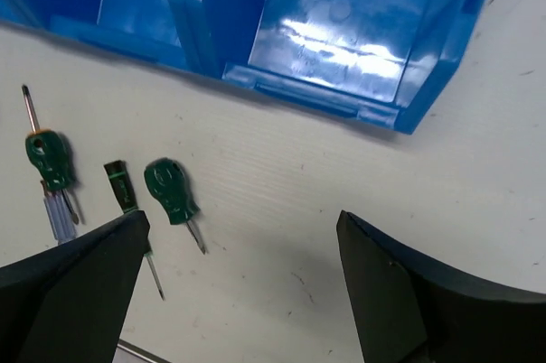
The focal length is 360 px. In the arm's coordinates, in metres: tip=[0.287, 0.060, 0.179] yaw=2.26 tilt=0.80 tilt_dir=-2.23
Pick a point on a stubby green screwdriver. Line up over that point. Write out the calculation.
Stubby green screwdriver: at (164, 178)
Going straight down, the gripper lands at: (292, 177)
Offset right in the picture ≈ -0.107 m
Offset up in the picture ≈ -0.001 m
Picture right, in the arm's axes = (cos(yaw), sin(yaw)) = (cos(2.26), sin(2.26)) = (-0.636, 0.772)
Picture up, in the arm's axes = (-sin(yaw), cos(yaw)) = (-0.772, -0.636)
Move = offset right * picture right + offset up * picture up = -0.107 * (-0.636, 0.772) + (-0.001) * (-0.772, -0.636) = (0.069, -0.082) m
Target = tip + move = (0.287, 0.060) + (0.069, -0.082) = (0.356, -0.022) m
Distance to move = sqrt(0.069^2 + (-0.082)^2) = 0.107 m
Lined up already (within 0.02 m)? 0.107 >= 0.02, so no
